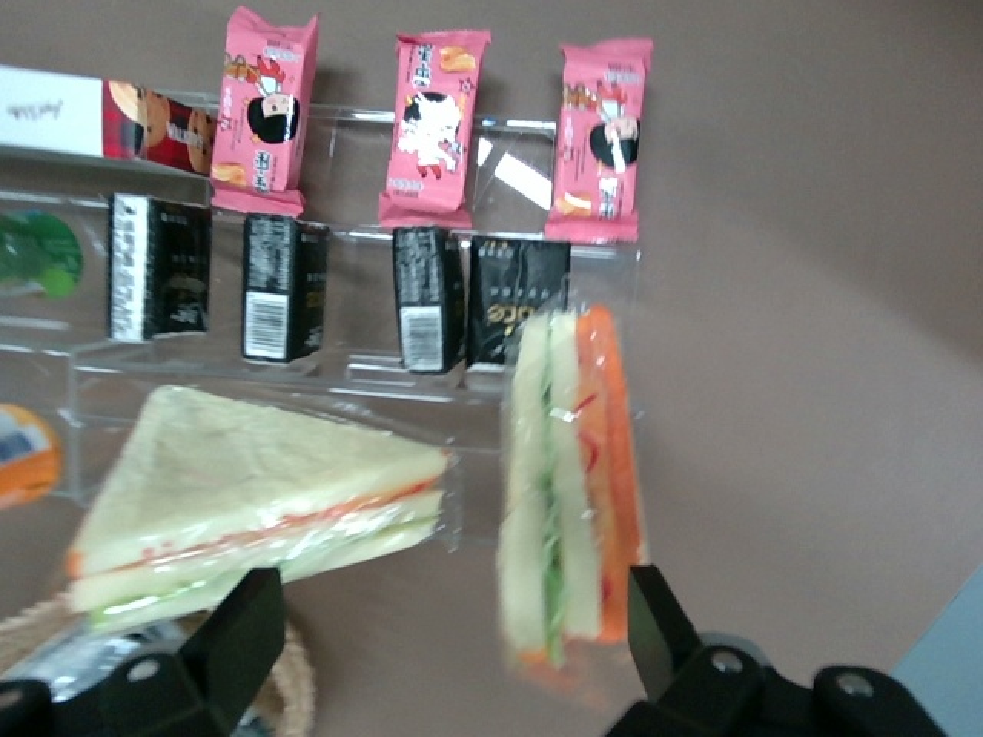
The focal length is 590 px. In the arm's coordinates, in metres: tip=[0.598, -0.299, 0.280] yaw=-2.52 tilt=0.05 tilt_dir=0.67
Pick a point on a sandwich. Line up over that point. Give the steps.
Sandwich: at (572, 538)
Going straight down, the gripper lands at: (506, 390)
Error right in the image ≈ 0.032 m
Error up in the image ≈ -0.016 m
Image right, in the arm's axes = (cos(yaw), sin(yaw)) = (cos(-2.52), sin(-2.52)) = (-0.813, -0.582)
Image up, in the arm's axes = (-sin(yaw), cos(yaw)) = (0.582, -0.813)
Move = error right · image right + error up · image up = 0.032 · (-0.813, -0.582) + (-0.016) · (0.582, -0.813) = (-0.035, -0.006) m
New position = tip + move = (0.598, -0.299) + (-0.035, -0.006) = (0.563, -0.305) m
Distance to move = √((-0.035)² + (-0.006)²) = 0.036 m
Already lined up (within 0.02 m)? 0.036 ≥ 0.02, so no
